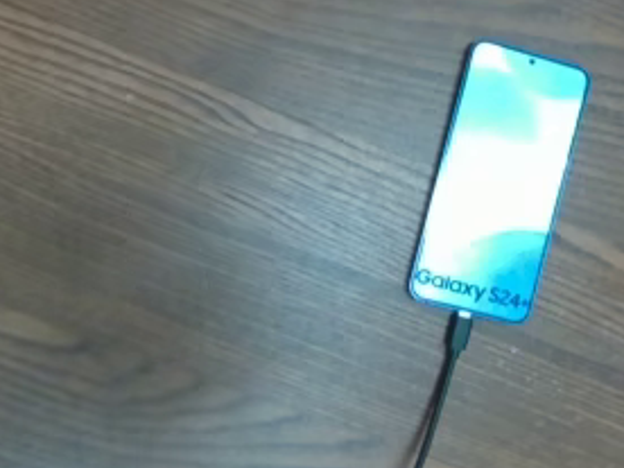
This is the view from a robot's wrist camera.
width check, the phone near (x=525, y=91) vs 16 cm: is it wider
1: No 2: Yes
1
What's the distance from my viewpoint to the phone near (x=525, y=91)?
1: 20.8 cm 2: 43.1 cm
2
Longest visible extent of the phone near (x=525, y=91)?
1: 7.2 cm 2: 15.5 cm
2
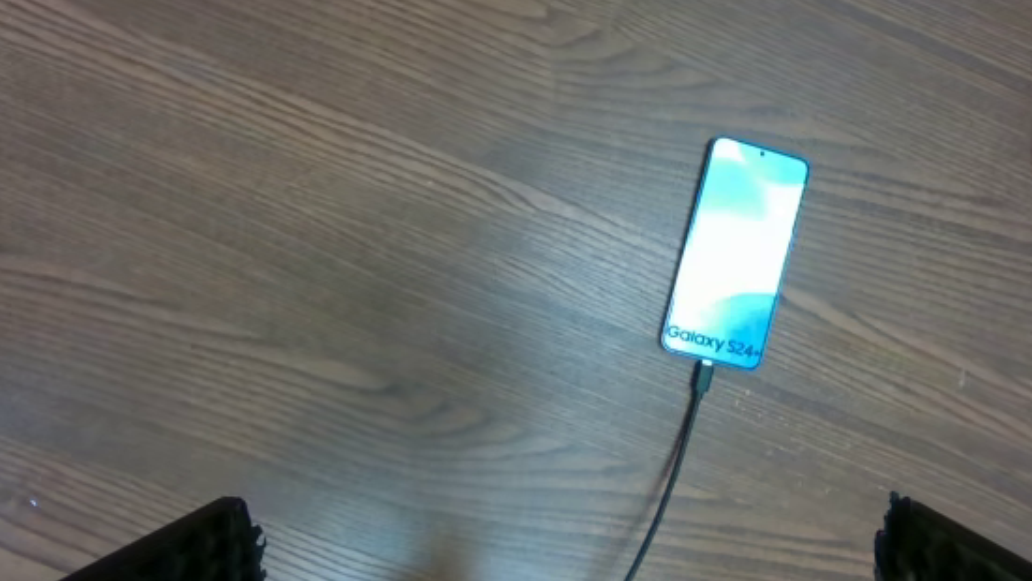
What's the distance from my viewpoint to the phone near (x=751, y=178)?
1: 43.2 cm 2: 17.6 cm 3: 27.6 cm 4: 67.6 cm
1
